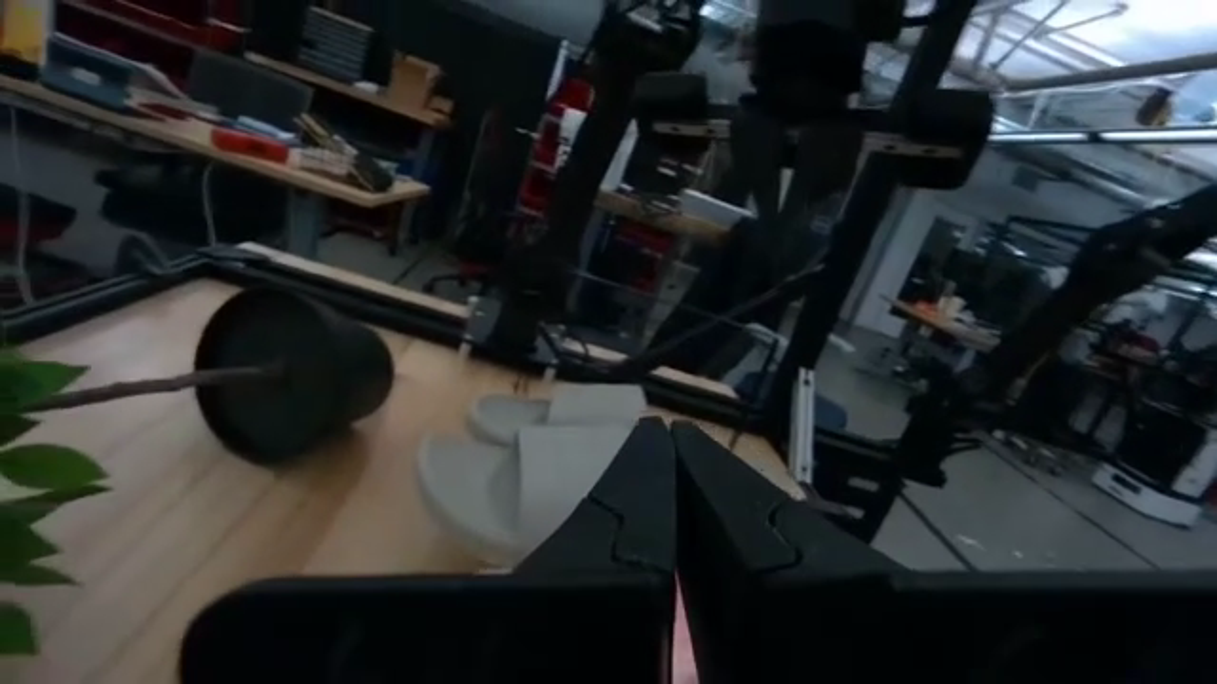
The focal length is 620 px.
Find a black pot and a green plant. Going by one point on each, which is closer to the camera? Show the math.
Black pot: pixel (272, 417), depth ~ 44.1 cm
Green plant: pixel (57, 475), depth ~ 24.5 cm
Compare the depths: 24.5 < 44.1
Closer: green plant
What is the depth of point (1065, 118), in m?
4.560
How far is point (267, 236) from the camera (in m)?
2.792
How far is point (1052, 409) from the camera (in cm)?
459.1
